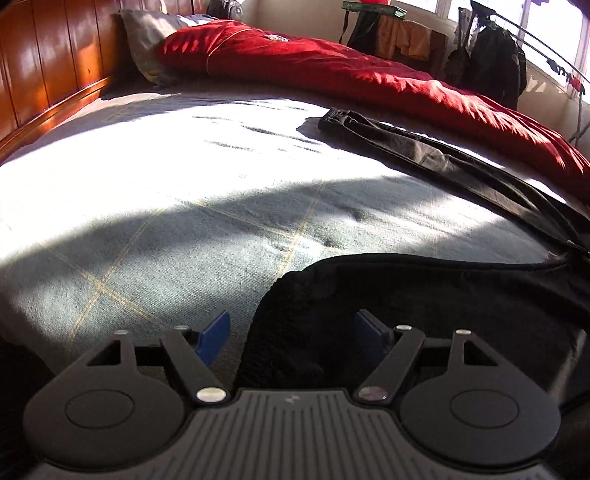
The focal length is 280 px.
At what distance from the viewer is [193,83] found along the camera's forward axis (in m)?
0.729

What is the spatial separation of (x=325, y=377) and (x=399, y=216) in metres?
0.232

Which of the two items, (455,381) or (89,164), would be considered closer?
(455,381)

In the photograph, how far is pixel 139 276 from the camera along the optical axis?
0.755 feet

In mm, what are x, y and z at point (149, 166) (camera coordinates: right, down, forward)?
(-211, -122, 354)

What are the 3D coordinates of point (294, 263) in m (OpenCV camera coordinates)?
(0.002, 0.013, 0.260)

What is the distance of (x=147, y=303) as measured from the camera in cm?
21.3

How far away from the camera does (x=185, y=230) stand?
0.899ft

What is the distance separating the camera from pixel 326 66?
0.643 m

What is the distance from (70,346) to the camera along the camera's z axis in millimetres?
170

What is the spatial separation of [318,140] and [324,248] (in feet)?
0.872

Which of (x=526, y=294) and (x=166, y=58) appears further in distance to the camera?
(x=166, y=58)

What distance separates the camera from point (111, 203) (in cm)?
29.3

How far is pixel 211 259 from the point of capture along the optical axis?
0.830ft

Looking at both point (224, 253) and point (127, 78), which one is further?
point (127, 78)

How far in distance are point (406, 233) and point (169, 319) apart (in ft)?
0.886

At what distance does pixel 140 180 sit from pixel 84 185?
10.1 centimetres
